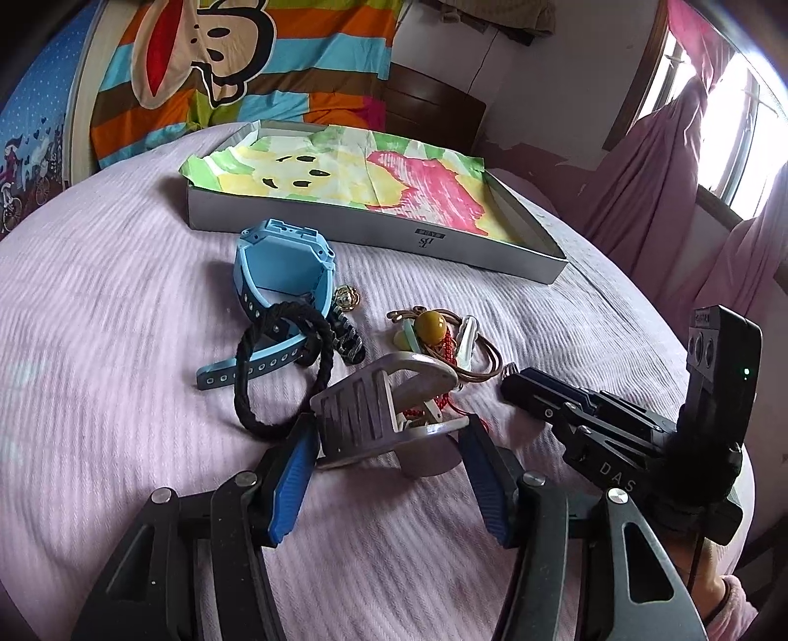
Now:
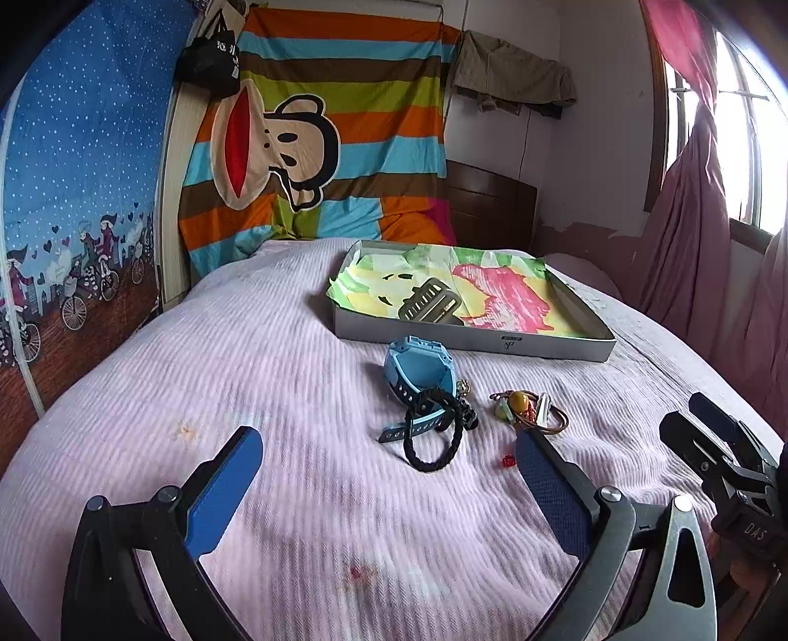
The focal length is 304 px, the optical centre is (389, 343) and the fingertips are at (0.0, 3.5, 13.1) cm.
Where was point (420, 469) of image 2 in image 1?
[260, 436]
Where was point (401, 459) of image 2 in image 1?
[226, 423]
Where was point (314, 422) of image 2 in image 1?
[100, 365]
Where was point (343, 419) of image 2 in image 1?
[145, 355]
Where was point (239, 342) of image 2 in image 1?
[49, 253]
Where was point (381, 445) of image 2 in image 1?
[200, 397]
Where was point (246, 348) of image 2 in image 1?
[54, 260]
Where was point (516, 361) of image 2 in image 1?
[435, 267]
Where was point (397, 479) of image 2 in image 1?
[213, 464]
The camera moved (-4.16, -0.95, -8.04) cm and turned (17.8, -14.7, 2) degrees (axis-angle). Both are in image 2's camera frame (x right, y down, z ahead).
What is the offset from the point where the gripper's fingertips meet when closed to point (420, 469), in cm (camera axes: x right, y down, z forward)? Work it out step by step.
Match in image 1: (260, 436)
Lens distortion: too large to triangulate
Estimated depth ≈ 17.6 cm
Right of the camera ≈ 1.9 cm
Down from the camera ≈ 7.7 cm
From the fingertips = (right, down, depth) − fingertips = (1.9, 7.7, 17.6) − (0.0, 3.5, 13.1) = (1.9, 4.2, 4.5) cm
Between the fingers? no
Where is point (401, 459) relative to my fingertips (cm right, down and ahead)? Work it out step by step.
Match in image 1: (226, 423)
Lens distortion: too large to triangulate
Estimated depth ≈ 17.6 cm
Right of the camera ≈ 0.7 cm
Down from the camera ≈ 7.1 cm
From the fingertips = (right, down, depth) − fingertips = (0.7, 7.1, 17.6) − (0.0, 3.5, 13.1) = (0.7, 3.6, 4.5) cm
Between the fingers? no
